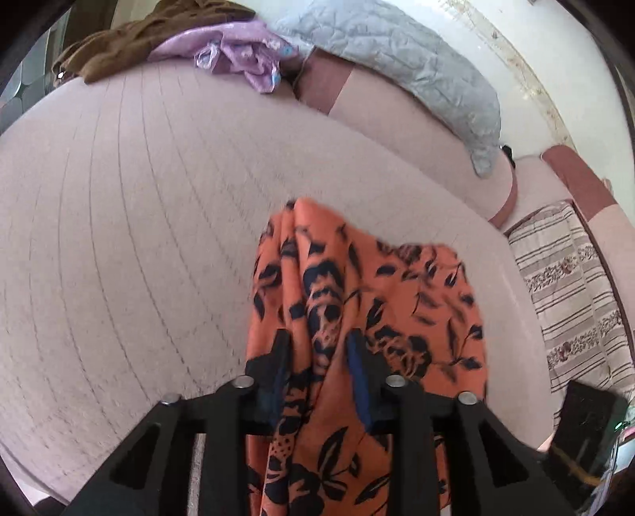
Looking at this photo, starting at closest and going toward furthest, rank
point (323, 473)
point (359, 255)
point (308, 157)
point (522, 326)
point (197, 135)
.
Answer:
point (323, 473) < point (359, 255) < point (197, 135) < point (308, 157) < point (522, 326)

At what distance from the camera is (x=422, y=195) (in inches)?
17.05

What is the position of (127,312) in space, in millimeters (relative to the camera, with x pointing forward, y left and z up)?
(126, 127, -27)

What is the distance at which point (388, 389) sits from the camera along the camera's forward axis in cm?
7.3

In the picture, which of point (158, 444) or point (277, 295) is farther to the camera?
point (277, 295)

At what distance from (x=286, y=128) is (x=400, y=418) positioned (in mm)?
380

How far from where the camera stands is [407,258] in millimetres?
213

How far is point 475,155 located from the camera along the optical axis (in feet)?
1.600

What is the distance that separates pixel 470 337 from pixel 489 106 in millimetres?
591

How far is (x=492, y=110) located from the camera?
0.393 metres

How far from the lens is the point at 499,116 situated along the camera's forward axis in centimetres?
40.3

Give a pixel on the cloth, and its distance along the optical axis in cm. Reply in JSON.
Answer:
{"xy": [357, 298], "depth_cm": 15.1}

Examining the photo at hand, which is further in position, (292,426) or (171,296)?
(171,296)

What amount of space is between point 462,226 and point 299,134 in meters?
0.393

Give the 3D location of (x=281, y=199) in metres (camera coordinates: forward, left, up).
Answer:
(0.243, 0.036, 0.075)

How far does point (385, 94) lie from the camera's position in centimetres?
41.9

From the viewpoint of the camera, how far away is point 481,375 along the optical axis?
17.1 cm

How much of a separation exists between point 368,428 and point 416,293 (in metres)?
0.147
